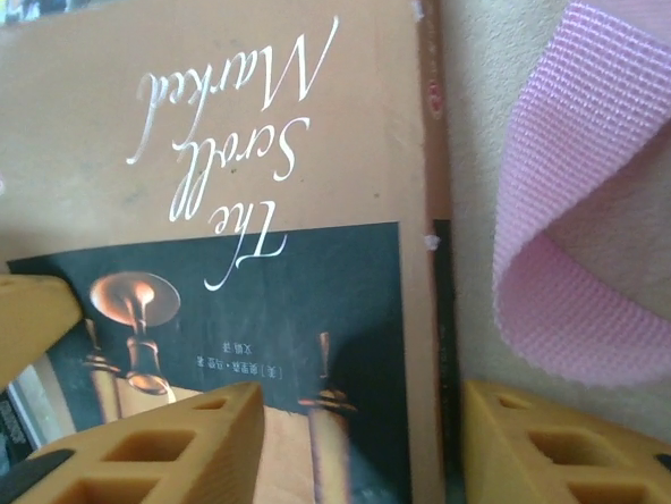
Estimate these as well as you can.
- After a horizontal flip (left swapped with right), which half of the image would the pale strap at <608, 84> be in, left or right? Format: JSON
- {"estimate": "left"}
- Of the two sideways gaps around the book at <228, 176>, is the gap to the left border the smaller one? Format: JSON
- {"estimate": "yes"}
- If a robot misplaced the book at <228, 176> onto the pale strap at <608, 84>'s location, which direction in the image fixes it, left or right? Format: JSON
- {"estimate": "left"}
